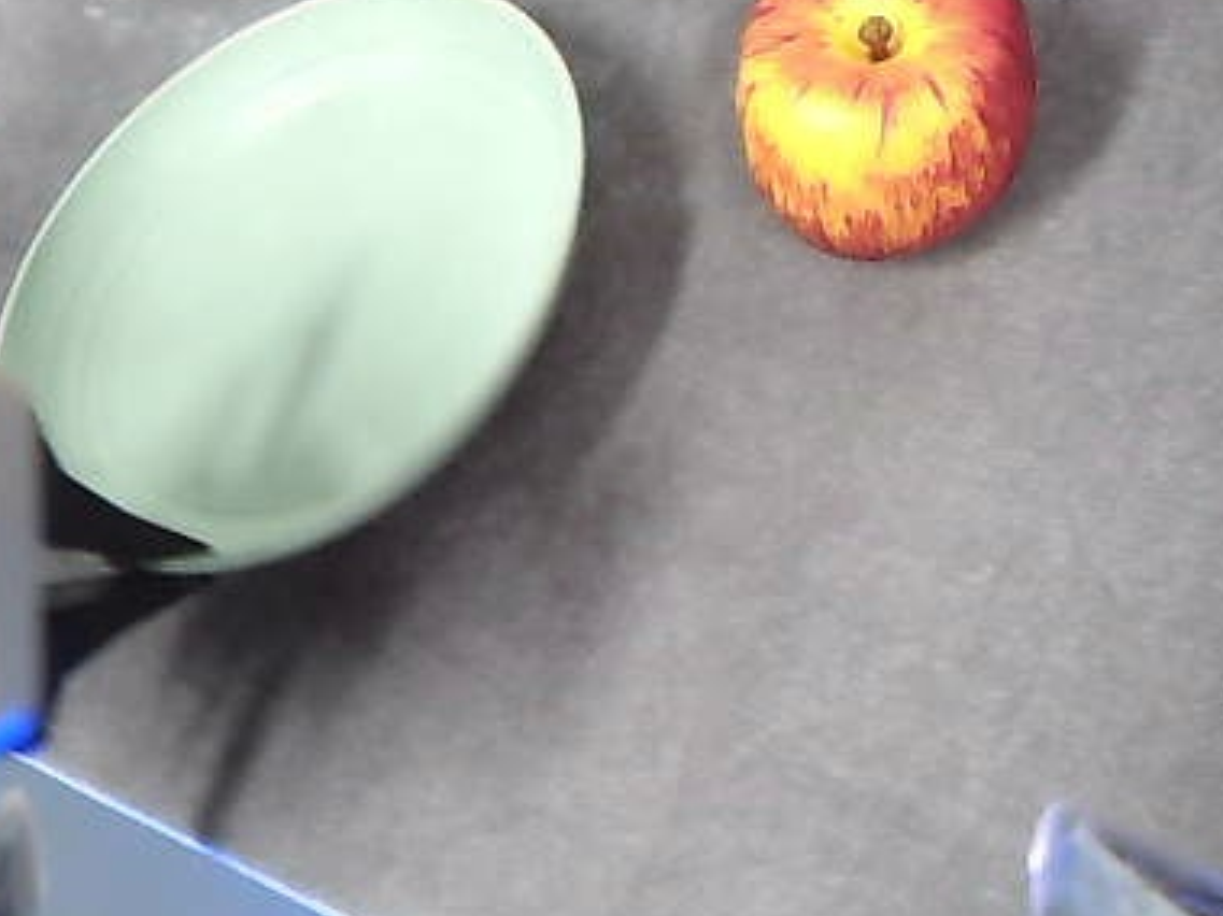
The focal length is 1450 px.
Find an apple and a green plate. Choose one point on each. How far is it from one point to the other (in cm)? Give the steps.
Apple: pixel (885, 85), depth ≈ 32.0 cm
Green plate: pixel (301, 249), depth ≈ 45.2 cm
Difference in the image plane ≈ 15.1 cm
Depth difference = 45.2 − 32.0 = 13.2 cm
Total distance = √(difference in the image plane² + depth difference²) = √(15.1² + 13.2²) = 20.1 cm
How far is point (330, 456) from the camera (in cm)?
42.0
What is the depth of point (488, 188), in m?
0.43
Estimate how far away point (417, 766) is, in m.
0.38
